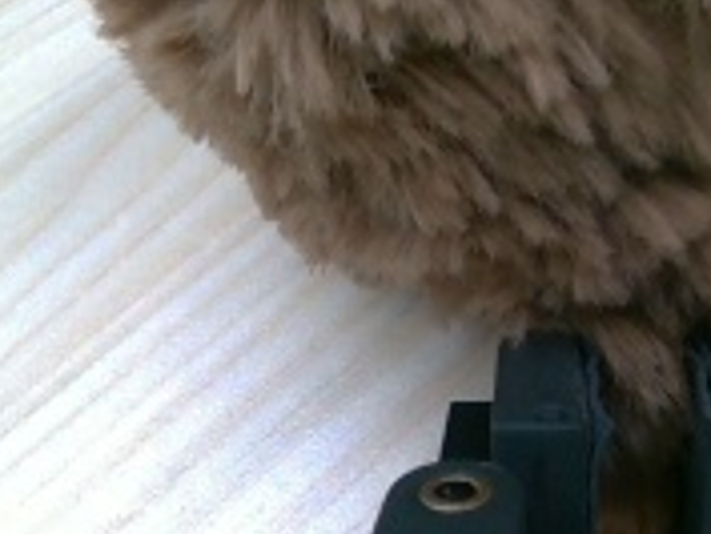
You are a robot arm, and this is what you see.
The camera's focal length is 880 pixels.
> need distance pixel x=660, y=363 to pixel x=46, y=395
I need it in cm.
roughly 9.6cm
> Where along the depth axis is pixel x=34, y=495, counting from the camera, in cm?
roughly 13.2cm
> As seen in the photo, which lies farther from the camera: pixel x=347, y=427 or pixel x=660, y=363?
pixel x=347, y=427
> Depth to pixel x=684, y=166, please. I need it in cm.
roughly 7.0cm
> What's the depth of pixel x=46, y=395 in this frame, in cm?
roughly 14.2cm
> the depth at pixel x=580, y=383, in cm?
roughly 7.6cm
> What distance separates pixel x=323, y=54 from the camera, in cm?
roughly 7.0cm
